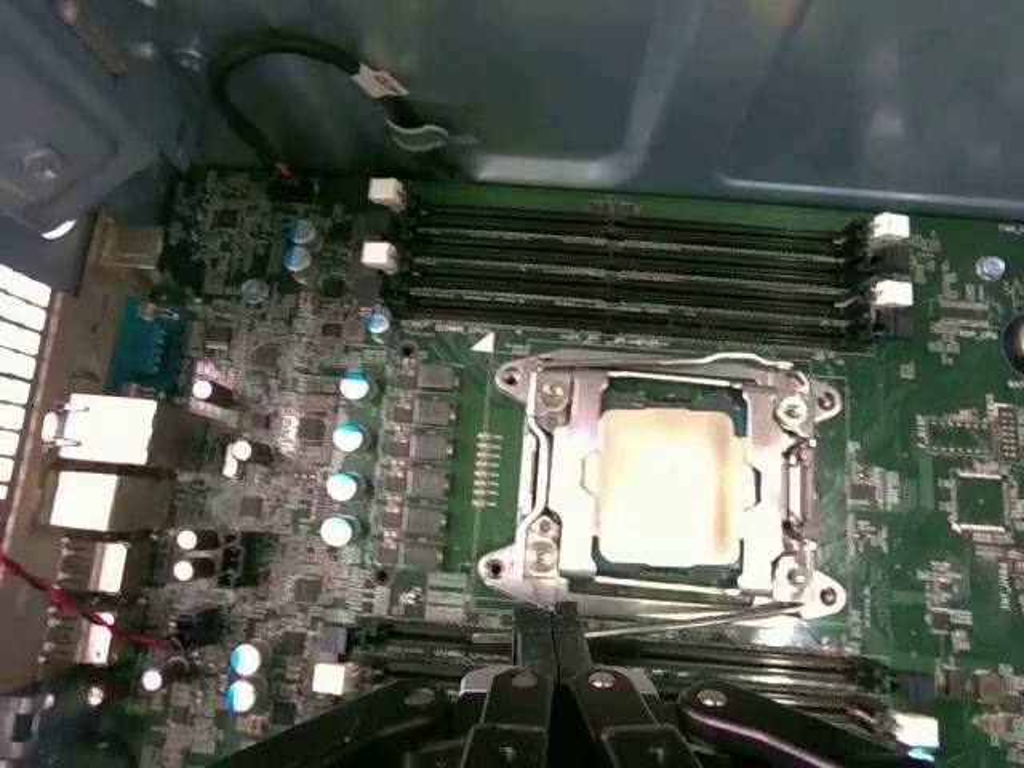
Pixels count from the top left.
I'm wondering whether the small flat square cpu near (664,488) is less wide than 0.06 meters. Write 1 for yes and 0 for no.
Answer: 1
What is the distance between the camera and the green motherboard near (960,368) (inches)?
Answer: 7.5
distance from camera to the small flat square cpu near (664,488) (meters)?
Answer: 0.176
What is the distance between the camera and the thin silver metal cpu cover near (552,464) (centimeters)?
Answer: 18.0
